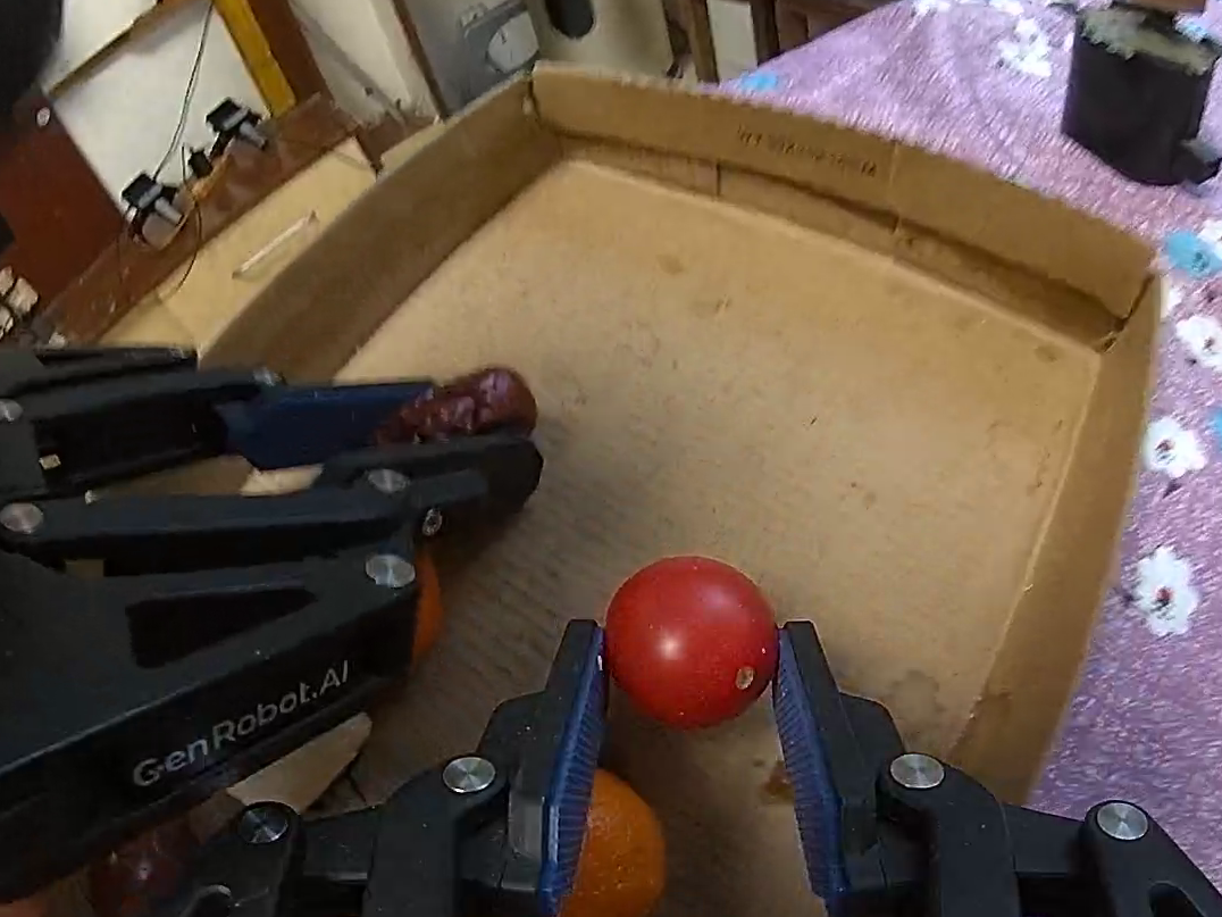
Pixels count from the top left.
Along the camera's viewing axis, the purple flowered cloth @ (1212,722) is 113 millimeters out.
The breadth of the red tomato @ (688,630) is about 28 millimeters.
